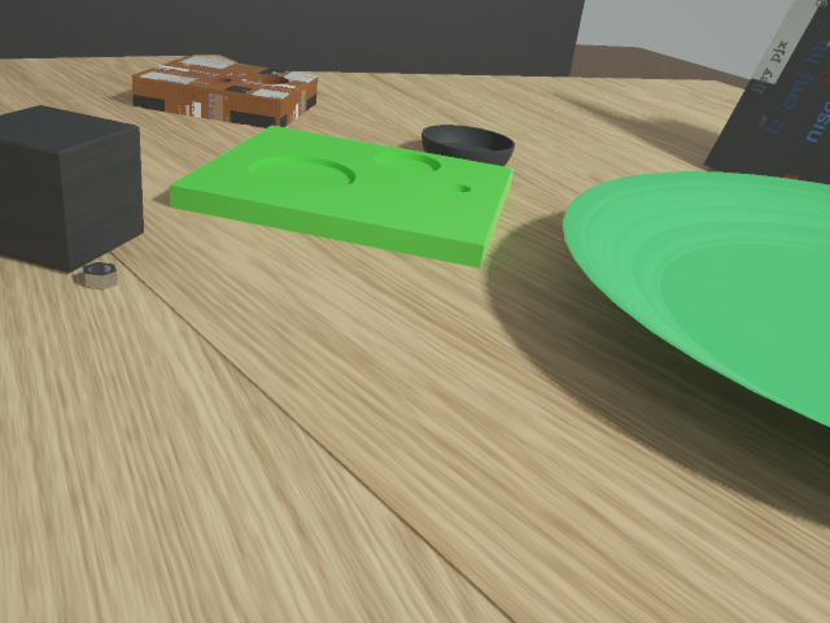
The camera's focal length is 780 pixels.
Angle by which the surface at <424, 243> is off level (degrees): 90°
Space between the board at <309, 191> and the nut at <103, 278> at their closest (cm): 6 centimetres
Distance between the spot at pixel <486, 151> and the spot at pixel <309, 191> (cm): 12 centimetres
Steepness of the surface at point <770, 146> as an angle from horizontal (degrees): 66°
